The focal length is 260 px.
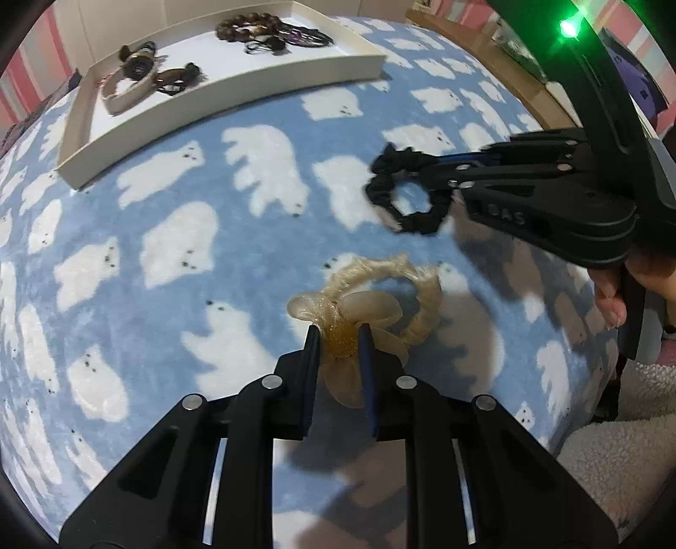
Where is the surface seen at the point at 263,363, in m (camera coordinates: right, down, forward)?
(-0.041, 0.051, 0.132)

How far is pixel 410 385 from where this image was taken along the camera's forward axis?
74mm

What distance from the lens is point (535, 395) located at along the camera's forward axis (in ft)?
0.518

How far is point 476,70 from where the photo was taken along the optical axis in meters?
0.310

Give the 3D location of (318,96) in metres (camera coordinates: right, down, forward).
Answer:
(-0.019, -0.162, 0.204)

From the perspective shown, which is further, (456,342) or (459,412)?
(456,342)

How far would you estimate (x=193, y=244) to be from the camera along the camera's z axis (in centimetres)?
14.3

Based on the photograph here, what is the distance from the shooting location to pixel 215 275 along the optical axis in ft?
0.462

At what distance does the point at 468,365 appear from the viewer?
0.155 meters

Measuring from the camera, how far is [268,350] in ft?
0.442

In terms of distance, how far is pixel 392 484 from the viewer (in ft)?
0.396

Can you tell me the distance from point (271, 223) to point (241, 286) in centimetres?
4.3

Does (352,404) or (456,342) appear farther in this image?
(456,342)

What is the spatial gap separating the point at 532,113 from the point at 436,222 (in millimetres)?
433

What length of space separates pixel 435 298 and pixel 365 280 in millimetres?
42

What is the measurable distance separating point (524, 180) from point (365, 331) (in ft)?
0.324

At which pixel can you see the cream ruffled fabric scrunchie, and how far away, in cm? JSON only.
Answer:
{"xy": [372, 304], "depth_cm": 13.6}

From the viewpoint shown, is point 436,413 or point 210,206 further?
point 210,206
